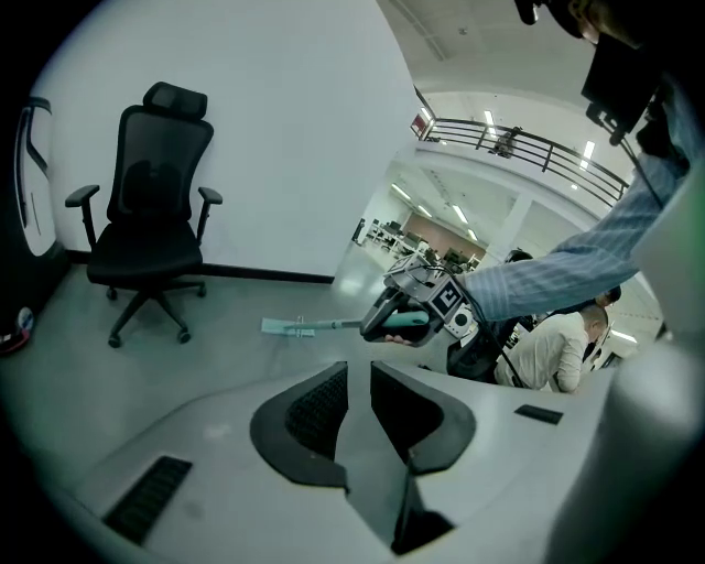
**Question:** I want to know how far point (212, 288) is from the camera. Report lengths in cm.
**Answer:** ~100.2 cm

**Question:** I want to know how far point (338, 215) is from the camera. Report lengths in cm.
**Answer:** ~146.0 cm

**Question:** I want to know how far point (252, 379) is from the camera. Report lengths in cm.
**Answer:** ~68.8 cm

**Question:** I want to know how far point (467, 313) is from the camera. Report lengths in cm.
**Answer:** ~212.4 cm

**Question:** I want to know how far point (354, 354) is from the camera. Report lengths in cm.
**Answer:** ~119.4 cm

